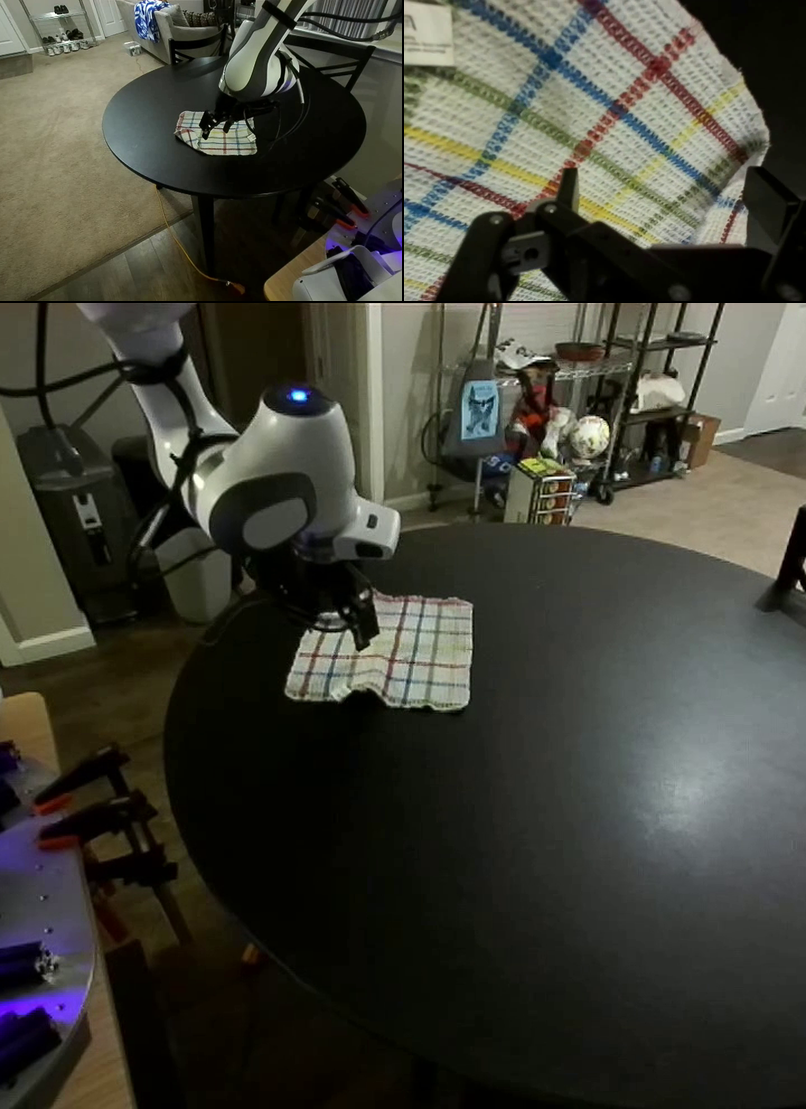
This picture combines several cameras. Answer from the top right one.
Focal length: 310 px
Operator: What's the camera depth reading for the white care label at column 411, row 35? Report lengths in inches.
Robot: 4.5 in.
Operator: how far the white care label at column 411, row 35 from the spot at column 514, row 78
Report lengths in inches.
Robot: 1.6 in.
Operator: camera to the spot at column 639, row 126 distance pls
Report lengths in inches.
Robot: 6.7 in.
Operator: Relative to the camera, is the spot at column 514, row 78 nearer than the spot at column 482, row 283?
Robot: No.
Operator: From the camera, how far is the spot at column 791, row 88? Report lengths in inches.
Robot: 7.2 in.
